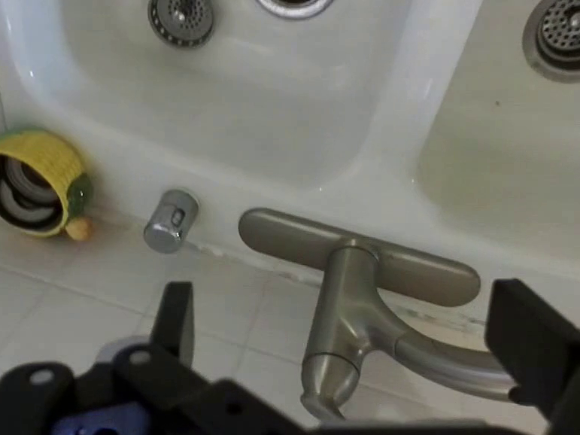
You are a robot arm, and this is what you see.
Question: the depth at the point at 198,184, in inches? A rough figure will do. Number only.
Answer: 23

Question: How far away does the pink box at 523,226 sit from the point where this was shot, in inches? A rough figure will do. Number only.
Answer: not in view

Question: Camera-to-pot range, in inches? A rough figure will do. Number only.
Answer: 21

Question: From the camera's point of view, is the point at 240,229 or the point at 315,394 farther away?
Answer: point at 240,229

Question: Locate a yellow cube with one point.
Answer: not in view

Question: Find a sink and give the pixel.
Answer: 436,86

